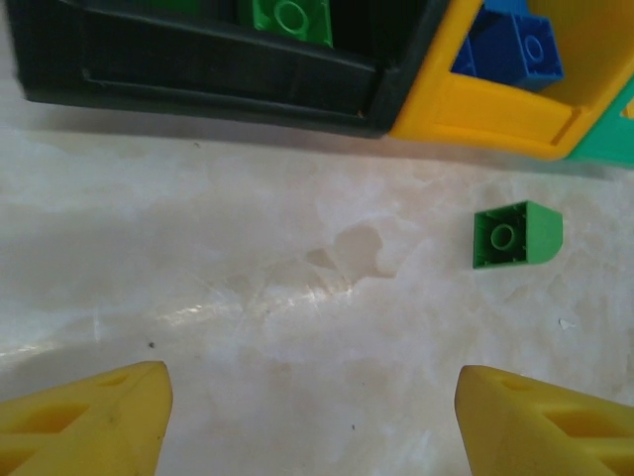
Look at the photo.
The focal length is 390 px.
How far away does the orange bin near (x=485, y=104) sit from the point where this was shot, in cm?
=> 16.7 cm
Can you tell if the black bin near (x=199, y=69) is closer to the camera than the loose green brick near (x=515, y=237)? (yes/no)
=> yes
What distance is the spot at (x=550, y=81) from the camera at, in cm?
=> 18.9 cm
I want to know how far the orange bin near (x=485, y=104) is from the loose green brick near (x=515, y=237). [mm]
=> 68 mm
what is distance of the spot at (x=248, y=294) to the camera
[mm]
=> 149 mm
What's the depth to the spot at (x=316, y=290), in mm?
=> 163 mm
